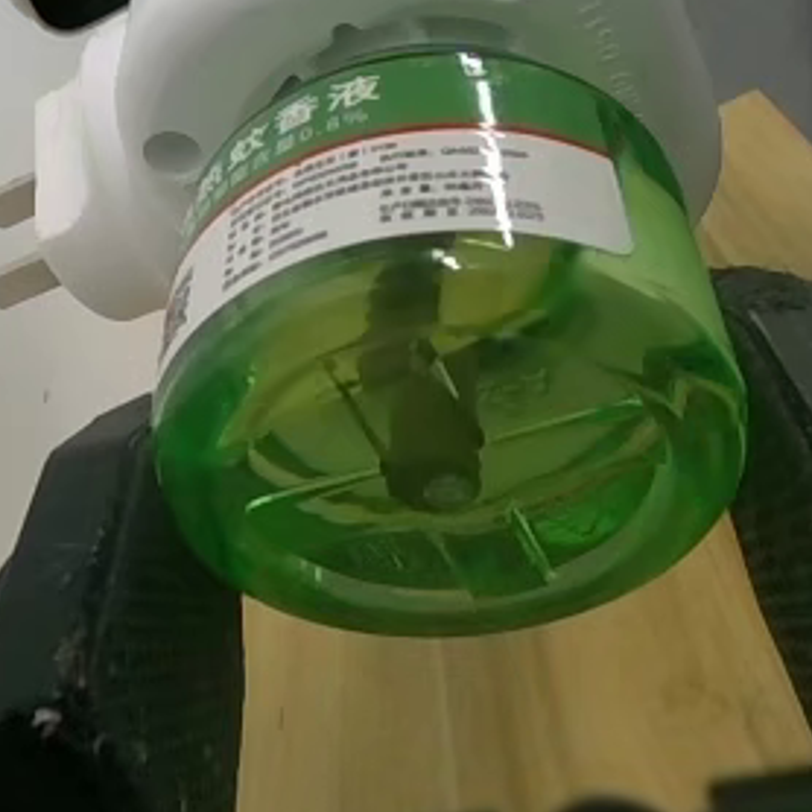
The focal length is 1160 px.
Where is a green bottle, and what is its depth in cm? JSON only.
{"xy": [451, 395], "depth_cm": 7.7}
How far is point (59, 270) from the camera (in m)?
0.123
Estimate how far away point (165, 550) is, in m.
0.083
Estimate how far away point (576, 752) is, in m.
0.289
